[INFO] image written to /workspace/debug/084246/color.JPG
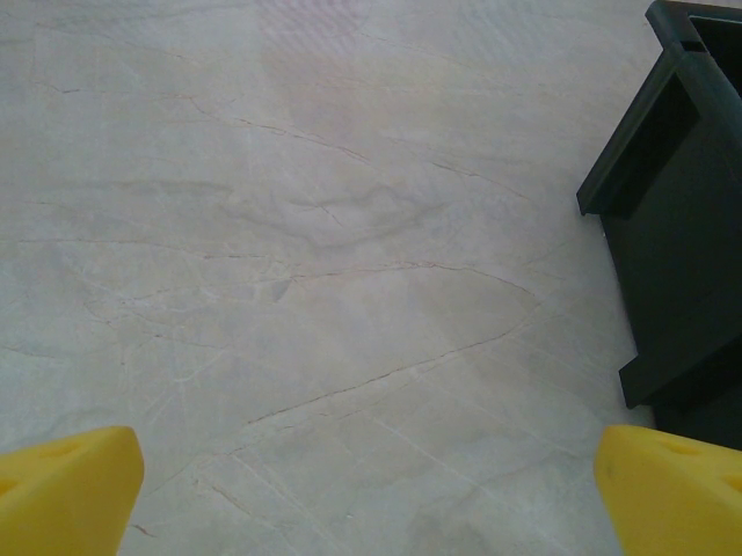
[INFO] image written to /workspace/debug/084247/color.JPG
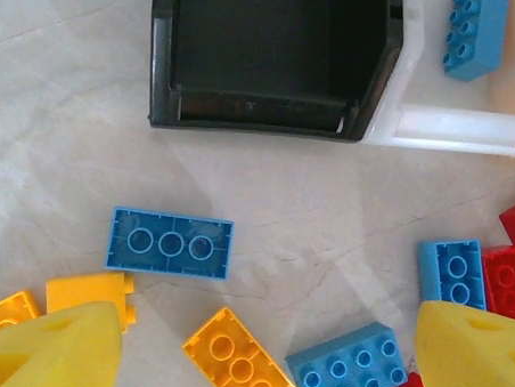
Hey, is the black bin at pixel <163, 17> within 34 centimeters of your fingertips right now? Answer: yes
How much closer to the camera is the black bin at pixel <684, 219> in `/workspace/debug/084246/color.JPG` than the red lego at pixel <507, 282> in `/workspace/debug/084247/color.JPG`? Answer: 13.3 centimeters
